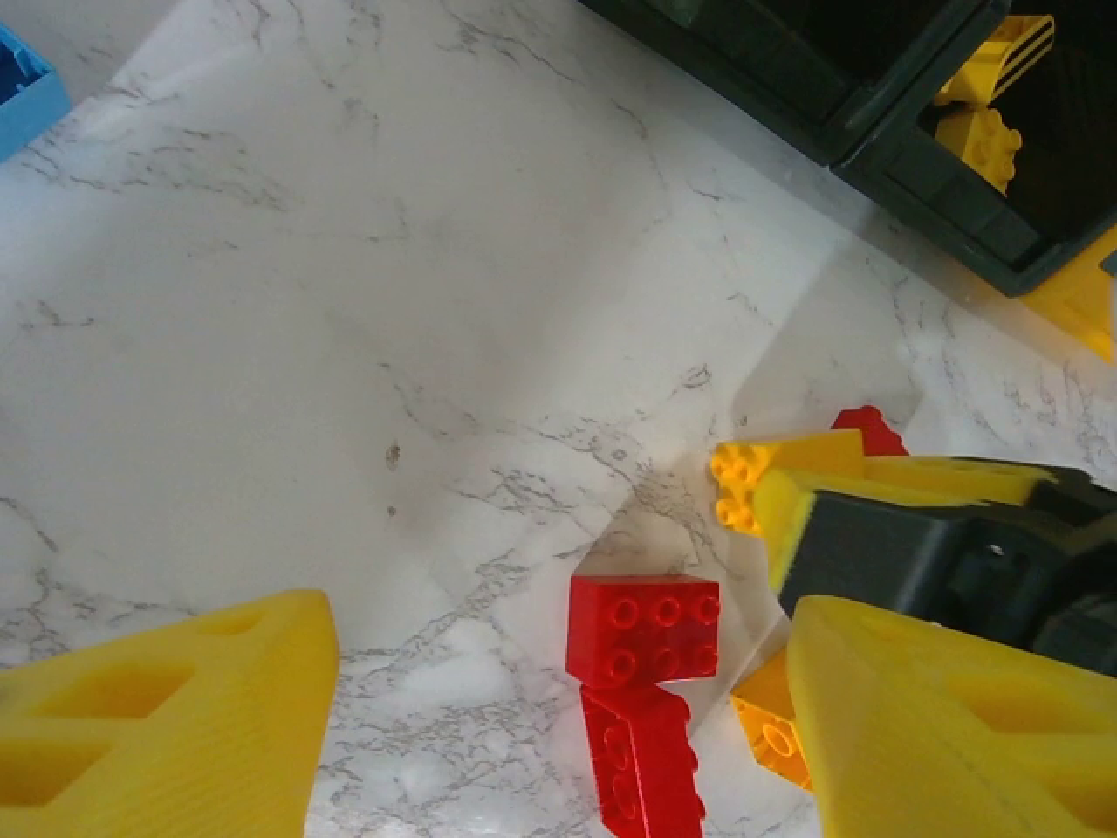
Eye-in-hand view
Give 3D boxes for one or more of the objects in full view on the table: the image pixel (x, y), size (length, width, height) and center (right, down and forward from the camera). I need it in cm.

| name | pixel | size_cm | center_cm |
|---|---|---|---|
| red toy brick | [623, 631] | [4.7, 3.3, 2.4] | [2.7, 6.8, 22.6] |

